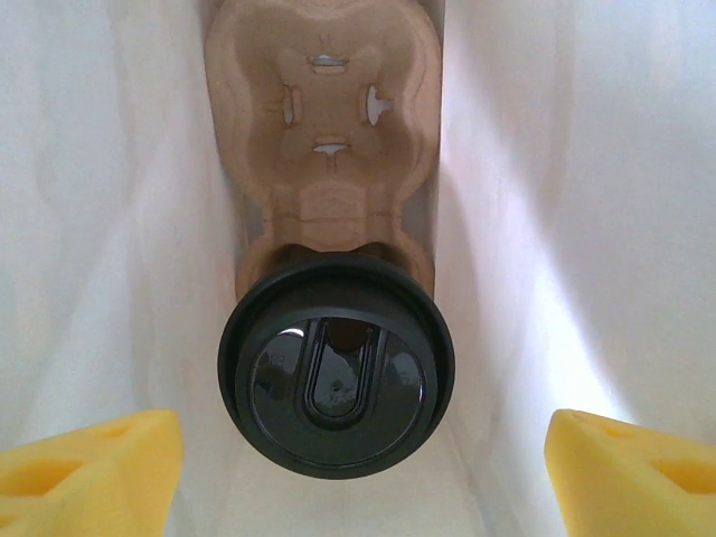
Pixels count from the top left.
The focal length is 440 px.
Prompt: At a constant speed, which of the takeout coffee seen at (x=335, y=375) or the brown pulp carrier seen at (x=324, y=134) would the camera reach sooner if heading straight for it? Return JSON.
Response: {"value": "the takeout coffee"}

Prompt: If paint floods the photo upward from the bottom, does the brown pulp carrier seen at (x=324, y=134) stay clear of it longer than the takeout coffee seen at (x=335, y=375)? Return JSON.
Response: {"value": "yes"}

